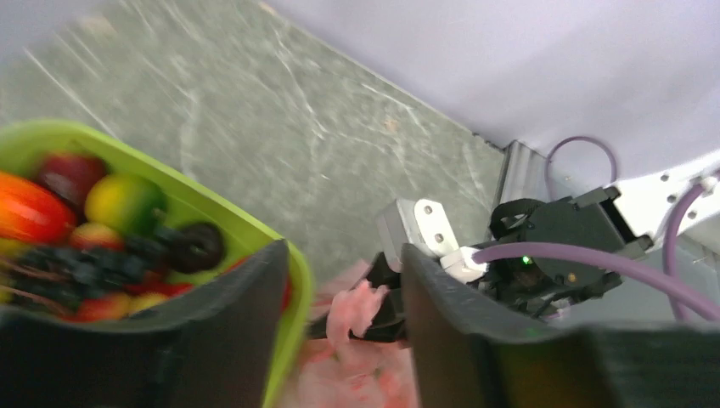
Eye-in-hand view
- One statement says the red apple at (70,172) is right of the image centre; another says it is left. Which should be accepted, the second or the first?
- the second
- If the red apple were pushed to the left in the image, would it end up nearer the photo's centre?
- no
